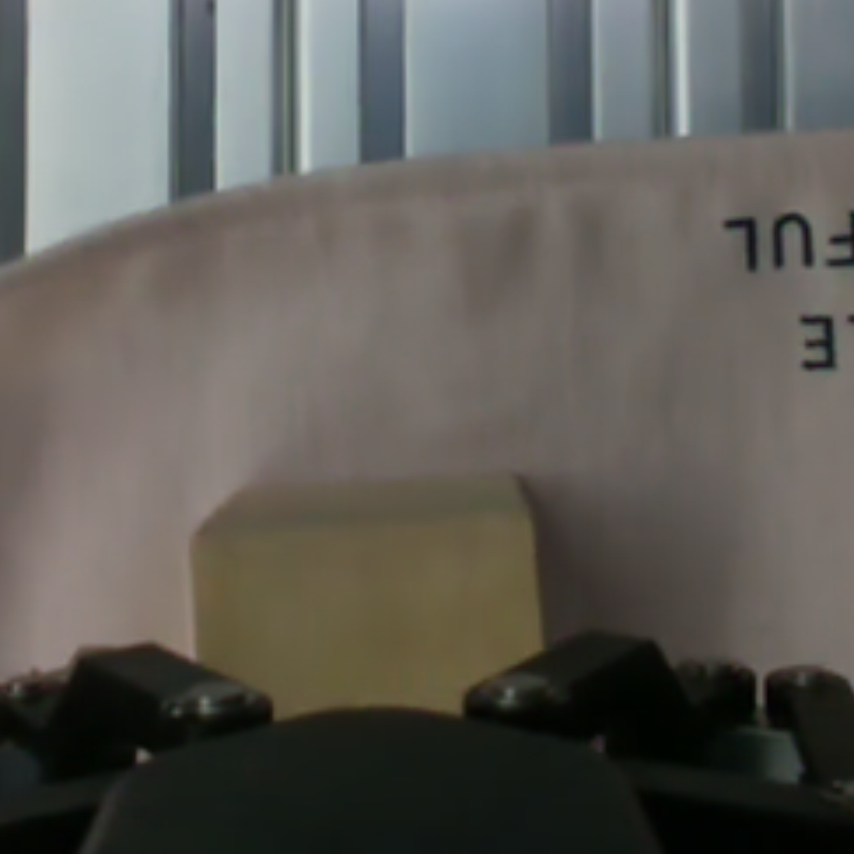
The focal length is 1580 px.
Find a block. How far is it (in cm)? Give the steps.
Location: (365, 582)
Endpoints: (198, 608), (537, 590)
Size in the image = √((537 − 198)² + (608 − 590)²) = 339 px
Actual size ≈ 5.7 cm
Depth = focal length × actual size / size in the image = 1580 × 5.7 / 339 = 26.6 cm
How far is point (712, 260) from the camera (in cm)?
32.1
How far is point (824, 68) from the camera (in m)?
0.331
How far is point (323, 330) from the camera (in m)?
0.323
